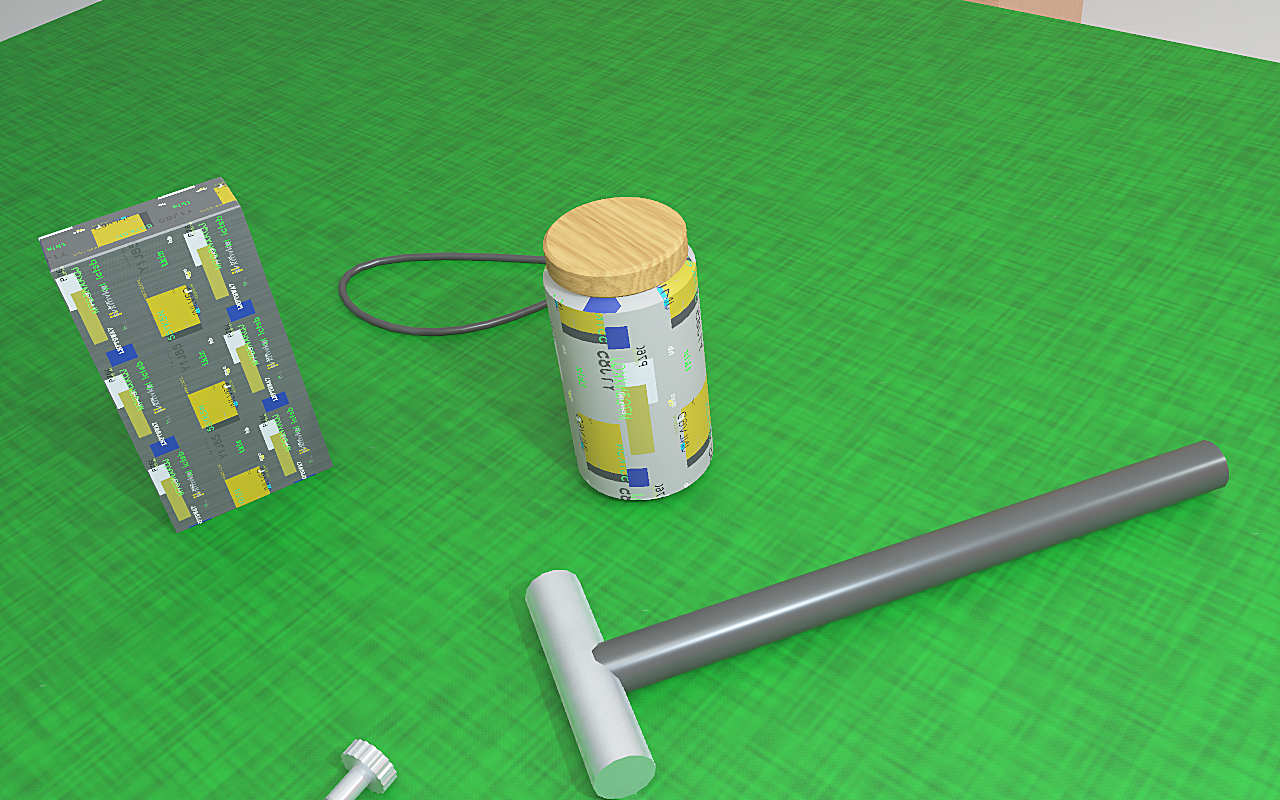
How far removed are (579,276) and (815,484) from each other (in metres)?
0.175

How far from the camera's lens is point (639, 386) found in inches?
23.48

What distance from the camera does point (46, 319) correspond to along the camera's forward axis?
2.790 feet

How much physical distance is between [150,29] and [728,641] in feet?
3.260

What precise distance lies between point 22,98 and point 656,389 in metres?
0.838

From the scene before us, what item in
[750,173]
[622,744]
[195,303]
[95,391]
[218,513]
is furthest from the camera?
[750,173]

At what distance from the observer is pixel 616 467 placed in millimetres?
632

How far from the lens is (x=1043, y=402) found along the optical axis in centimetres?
67.7

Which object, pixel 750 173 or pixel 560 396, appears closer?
pixel 560 396

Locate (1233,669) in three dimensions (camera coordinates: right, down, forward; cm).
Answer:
(25.3, 11.5, 53.4)

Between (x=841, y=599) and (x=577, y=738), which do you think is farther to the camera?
(x=841, y=599)

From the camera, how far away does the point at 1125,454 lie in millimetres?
640

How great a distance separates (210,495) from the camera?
0.668 metres

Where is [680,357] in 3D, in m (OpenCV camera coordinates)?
(0.019, -0.020, 0.598)

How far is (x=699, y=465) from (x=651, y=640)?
0.126 meters

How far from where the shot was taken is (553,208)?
0.892 meters

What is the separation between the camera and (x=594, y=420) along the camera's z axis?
2.024ft
